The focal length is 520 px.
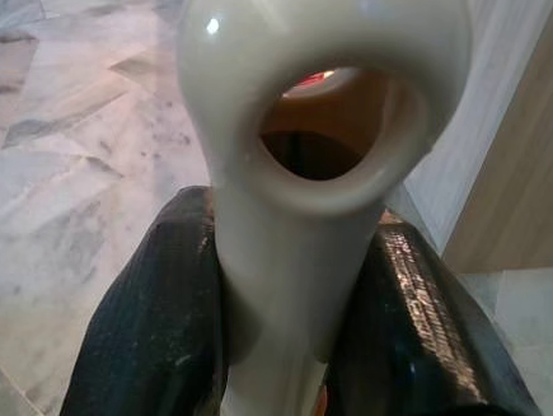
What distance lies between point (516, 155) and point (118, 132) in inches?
36.30

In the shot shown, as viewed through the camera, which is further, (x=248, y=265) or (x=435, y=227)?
(x=435, y=227)

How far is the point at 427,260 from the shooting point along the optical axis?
0.249 feet

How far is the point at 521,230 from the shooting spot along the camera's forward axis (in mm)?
992

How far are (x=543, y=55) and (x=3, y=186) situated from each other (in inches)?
43.06

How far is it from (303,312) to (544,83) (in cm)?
82.6

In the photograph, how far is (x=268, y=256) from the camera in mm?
63

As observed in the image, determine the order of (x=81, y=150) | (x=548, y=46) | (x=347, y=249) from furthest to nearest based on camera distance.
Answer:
(x=81, y=150) → (x=548, y=46) → (x=347, y=249)

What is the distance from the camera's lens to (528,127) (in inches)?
32.44

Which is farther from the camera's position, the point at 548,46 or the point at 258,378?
the point at 548,46

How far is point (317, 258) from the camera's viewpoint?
6.3cm

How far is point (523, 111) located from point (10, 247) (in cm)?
96.7

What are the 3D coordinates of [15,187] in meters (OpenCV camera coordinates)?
(-0.597, -0.046, 1.148)

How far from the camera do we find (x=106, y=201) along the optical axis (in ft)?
3.735

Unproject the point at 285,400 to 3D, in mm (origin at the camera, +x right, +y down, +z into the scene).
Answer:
(1, 32, 90)

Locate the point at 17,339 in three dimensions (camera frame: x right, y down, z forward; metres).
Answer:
(-0.451, 0.228, 0.889)

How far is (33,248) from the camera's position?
1029 mm

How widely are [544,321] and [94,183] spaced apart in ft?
3.145

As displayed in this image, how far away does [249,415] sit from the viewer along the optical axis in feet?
0.304

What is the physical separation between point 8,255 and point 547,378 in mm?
1007

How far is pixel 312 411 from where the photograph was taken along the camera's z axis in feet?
0.325

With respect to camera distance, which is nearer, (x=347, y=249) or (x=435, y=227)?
(x=347, y=249)

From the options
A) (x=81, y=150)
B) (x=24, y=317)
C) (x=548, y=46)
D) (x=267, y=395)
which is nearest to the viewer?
(x=267, y=395)
